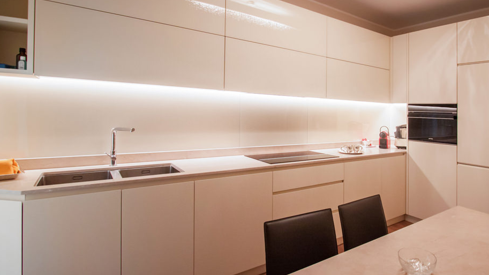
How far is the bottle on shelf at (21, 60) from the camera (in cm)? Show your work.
Edges: (21, 47), (21, 69)
Physical size ≈ 13.8 cm
Size in pixels = 69 - 47 = 22 px
Focal length ≈ 270 px
Distance = focal length × physical size / size in pixels = 270 × 13.8 / 22 = 169.4 cm
